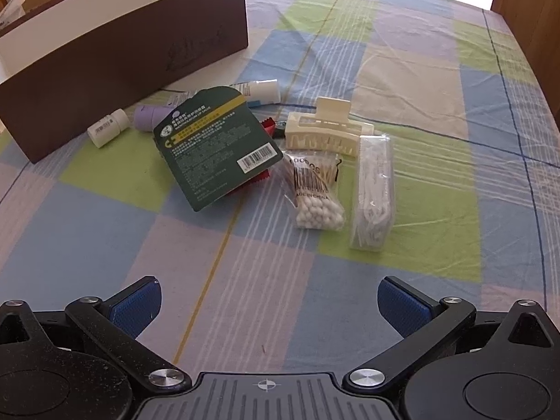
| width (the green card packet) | 0.089 m |
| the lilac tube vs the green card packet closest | The green card packet |
